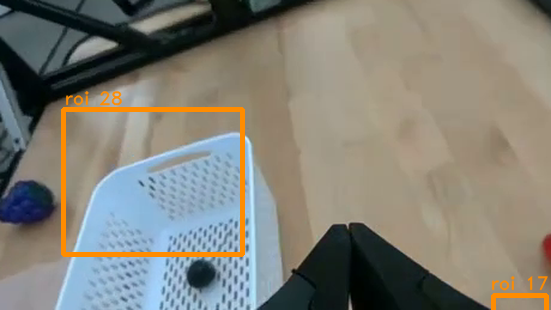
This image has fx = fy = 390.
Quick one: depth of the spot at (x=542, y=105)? about 35.4cm
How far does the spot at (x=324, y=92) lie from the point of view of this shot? about 49.1cm
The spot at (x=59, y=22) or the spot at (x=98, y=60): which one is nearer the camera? the spot at (x=59, y=22)
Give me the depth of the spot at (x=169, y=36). about 71.4cm
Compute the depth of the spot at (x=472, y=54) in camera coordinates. about 43.8cm
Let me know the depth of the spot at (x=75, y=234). about 48.9cm
